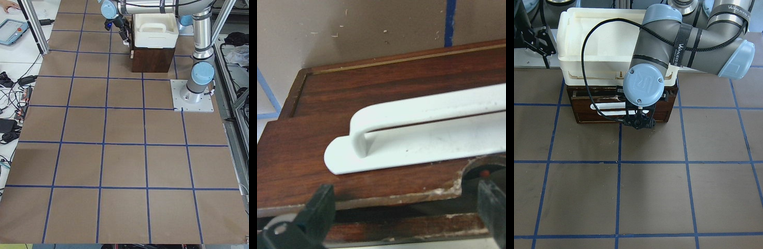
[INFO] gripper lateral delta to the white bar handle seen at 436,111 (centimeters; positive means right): +1.5
